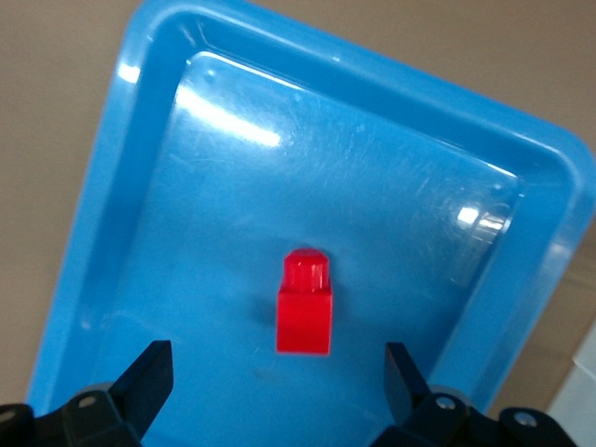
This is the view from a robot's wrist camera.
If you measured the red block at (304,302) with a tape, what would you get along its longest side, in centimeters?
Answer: About 6.2 cm
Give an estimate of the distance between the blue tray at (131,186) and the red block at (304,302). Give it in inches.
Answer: About 4.8 in
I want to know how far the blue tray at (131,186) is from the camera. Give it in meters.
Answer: About 0.214 m
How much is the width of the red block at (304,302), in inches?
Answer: About 1.2 in
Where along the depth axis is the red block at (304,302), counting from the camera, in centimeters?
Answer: About 20.2 cm
